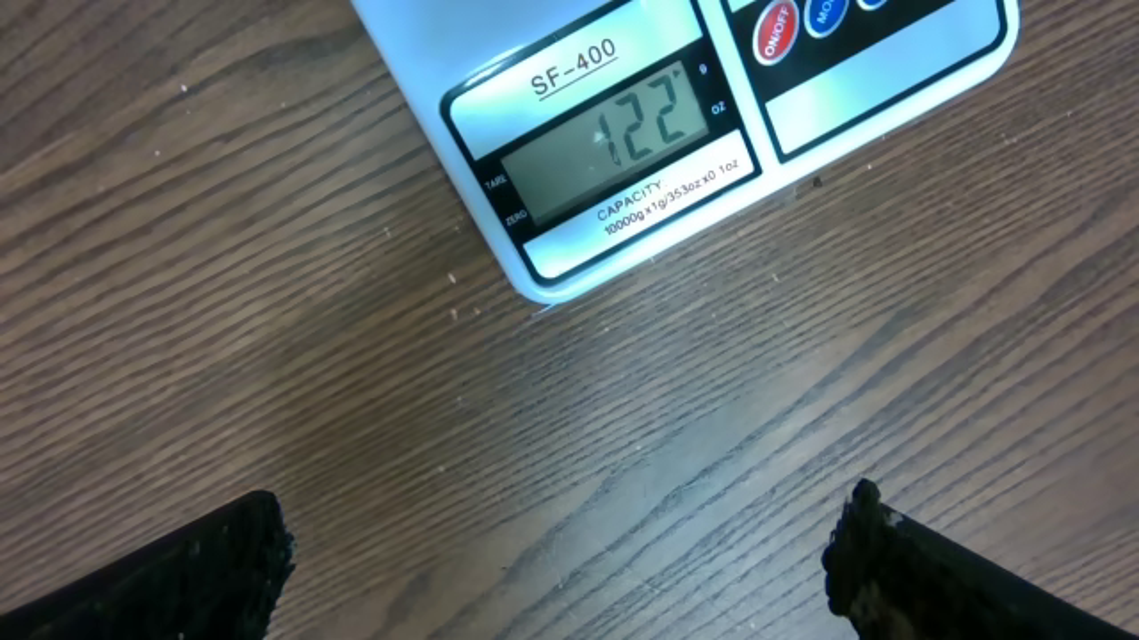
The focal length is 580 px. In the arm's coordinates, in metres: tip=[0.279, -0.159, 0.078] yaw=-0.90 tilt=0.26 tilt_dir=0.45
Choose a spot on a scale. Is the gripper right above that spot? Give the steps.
Scale: pixel (623, 116)
Going straight down, the gripper lands at: (552, 373)
Gap right in the picture ≈ 0.017 m
Gap up in the picture ≈ 0.073 m
Picture right, in the arm's axes = (cos(yaw), sin(yaw)) = (cos(-0.90), sin(-0.90)) = (0.622, -0.783)
Picture up, in the arm's axes = (-sin(yaw), cos(yaw)) = (0.783, 0.622)
Move = gap right * picture right + gap up * picture up = 0.017 * (0.622, -0.783) + 0.073 * (0.783, 0.622) = (0.068, 0.032) m
Goal = tip + move = (0.279, -0.159) + (0.068, 0.032) = (0.347, -0.127) m
Distance to move = sqrt(0.068^2 + 0.032^2) = 0.075 m
Lined up (within 0.02 m)? 0.075 >= 0.02, so no
